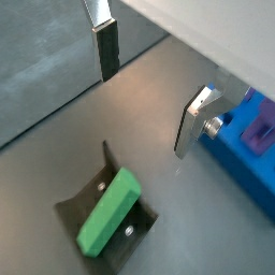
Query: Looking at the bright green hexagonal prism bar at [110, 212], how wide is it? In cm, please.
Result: About 3.8 cm.
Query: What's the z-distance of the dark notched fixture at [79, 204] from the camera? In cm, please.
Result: The depth is 29.1 cm.
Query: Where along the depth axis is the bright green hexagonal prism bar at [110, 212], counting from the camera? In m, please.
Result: Its depth is about 0.227 m.
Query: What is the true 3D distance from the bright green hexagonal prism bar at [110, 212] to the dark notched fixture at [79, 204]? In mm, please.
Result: Approximately 89 mm.
